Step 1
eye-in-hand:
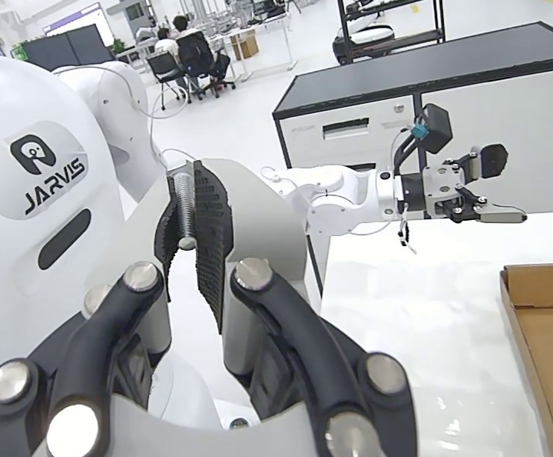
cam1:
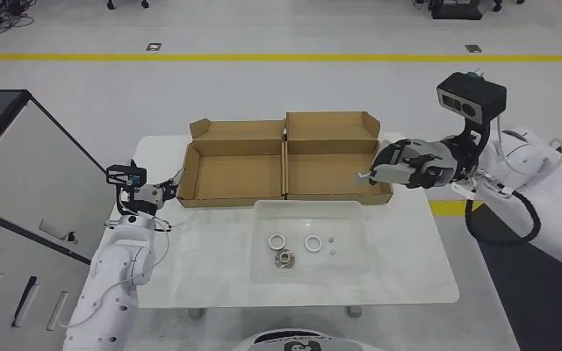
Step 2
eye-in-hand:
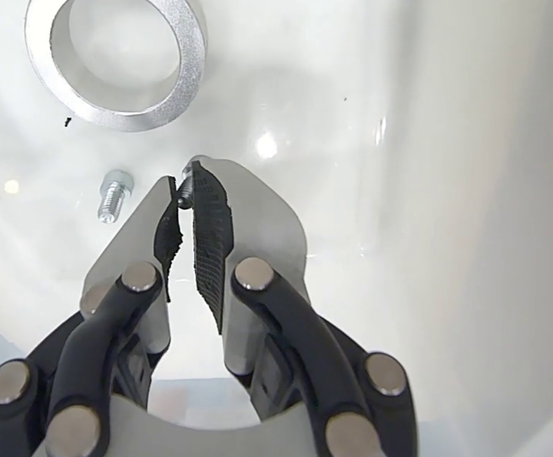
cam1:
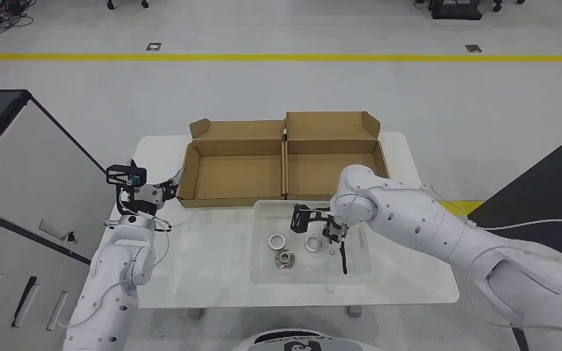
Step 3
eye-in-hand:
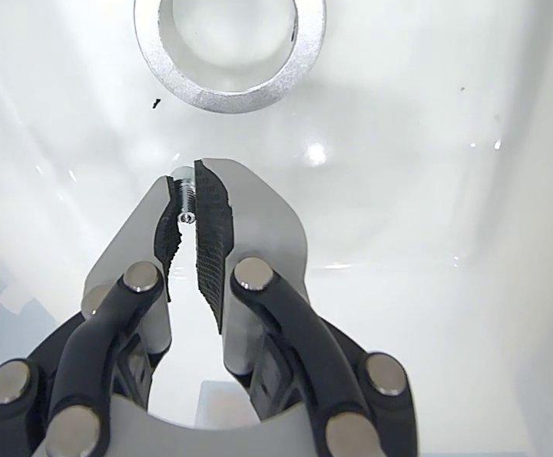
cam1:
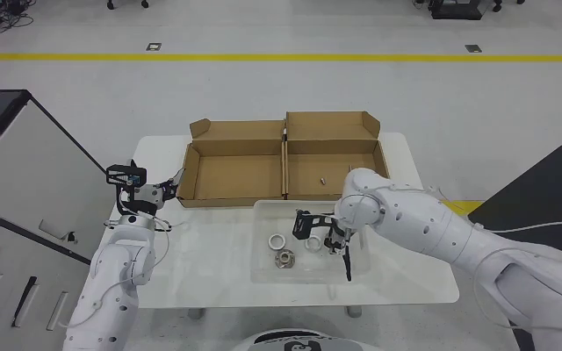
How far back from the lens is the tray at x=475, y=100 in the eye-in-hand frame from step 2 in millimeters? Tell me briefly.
Maybe 131 mm.
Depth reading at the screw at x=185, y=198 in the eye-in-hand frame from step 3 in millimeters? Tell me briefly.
123 mm or so.
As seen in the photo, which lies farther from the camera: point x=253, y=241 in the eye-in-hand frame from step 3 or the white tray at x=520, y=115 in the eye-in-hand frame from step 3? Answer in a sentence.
The white tray at x=520, y=115 in the eye-in-hand frame from step 3 is farther.
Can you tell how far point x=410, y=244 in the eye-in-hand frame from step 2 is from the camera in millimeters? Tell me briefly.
Close to 185 mm.
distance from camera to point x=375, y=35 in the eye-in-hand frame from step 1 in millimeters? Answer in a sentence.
It's 3355 mm away.
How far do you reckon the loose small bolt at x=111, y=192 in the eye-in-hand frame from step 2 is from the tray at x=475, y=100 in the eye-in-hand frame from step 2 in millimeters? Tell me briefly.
About 137 mm apart.
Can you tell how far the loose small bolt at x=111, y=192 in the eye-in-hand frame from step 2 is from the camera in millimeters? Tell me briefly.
135 mm from the camera.
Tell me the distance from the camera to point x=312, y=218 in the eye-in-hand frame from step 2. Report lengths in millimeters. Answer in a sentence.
It's about 166 mm away.
